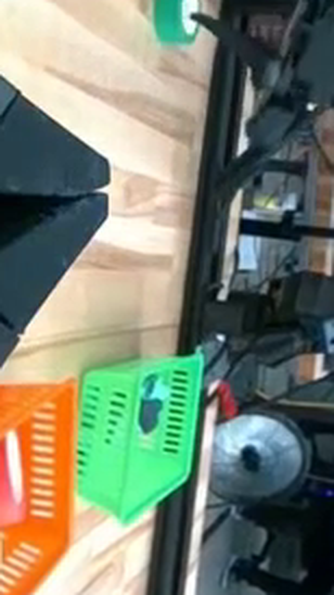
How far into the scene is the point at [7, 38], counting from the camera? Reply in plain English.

The picture puts the point at [7, 38] at a depth of 16.2 inches.

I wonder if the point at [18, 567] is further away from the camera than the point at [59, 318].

No.

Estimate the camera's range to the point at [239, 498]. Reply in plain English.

Along the camera's viewing axis, the point at [239, 498] is 138.8 inches out.

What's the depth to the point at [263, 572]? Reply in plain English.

From the viewpoint of this photo, the point at [263, 572] is 156.5 inches away.

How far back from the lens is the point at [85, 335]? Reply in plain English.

From where the picture was taken, the point at [85, 335] is about 22.8 inches away.

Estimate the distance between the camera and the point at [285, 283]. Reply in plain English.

The point at [285, 283] has a depth from the camera of 30.1 inches.

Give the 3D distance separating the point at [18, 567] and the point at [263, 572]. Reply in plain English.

The point at [18, 567] and the point at [263, 572] are 148.0 inches apart.

